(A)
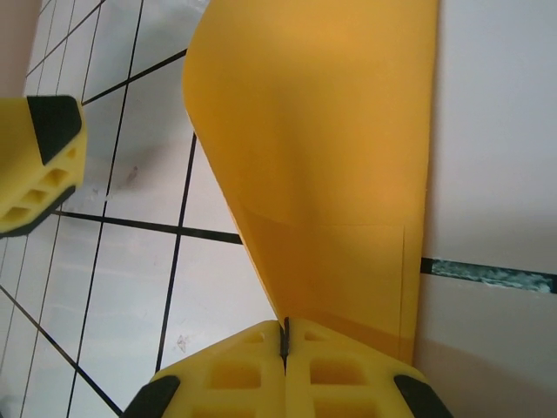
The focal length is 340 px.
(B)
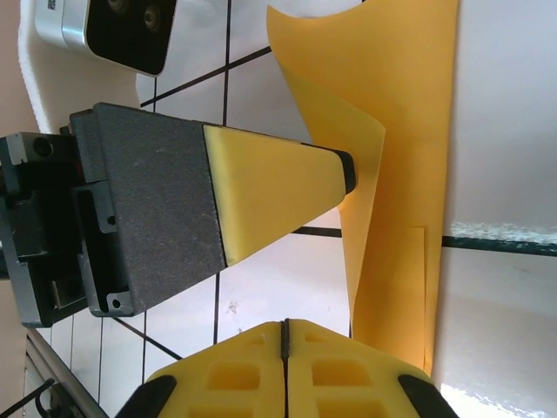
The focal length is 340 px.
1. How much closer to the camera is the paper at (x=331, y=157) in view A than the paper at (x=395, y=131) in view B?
27 mm.
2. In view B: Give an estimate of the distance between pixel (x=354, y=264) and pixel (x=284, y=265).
42 mm.
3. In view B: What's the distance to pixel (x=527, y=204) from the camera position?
107 mm.
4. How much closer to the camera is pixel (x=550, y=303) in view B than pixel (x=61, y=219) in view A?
198 mm.
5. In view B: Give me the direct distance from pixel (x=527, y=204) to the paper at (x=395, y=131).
54 mm.
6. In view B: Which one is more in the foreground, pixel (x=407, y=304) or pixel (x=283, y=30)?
Pixel (x=407, y=304).
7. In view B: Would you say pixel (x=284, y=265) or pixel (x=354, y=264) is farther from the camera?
Pixel (x=284, y=265).
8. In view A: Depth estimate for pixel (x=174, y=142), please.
187 mm.
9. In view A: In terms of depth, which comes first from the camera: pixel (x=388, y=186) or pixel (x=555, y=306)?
Pixel (x=555, y=306).
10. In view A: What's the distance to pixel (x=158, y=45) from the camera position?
220 mm.
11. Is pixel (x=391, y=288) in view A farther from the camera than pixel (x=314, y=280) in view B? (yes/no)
No.
